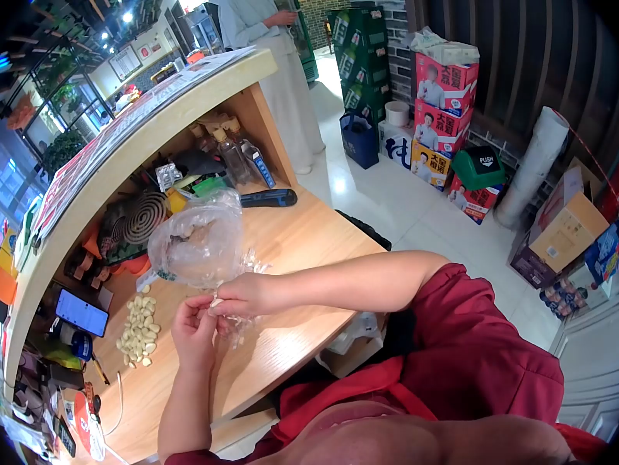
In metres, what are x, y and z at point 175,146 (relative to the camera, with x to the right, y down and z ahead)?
(-0.345, -0.224, 0.515)

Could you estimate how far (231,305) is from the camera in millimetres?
298

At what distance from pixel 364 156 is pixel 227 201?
1241 mm

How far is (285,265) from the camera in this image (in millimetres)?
411

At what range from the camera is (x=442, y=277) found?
0.270m

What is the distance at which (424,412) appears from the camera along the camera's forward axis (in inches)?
6.18

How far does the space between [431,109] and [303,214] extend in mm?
1007

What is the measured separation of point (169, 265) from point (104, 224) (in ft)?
0.859

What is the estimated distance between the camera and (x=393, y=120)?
4.311 ft

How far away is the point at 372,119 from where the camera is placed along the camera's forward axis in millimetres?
1371

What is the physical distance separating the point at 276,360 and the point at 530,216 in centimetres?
149.5

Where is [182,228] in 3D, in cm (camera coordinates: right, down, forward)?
(-20.3, -0.7, 34.2)

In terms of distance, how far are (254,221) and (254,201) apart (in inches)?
1.74

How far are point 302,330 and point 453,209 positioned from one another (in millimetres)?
1268

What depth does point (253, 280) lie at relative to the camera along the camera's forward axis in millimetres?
304

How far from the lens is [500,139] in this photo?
0.875 meters

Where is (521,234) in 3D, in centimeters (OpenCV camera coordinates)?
(121.6, 0.5, 95.7)

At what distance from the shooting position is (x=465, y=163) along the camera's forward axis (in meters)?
0.966
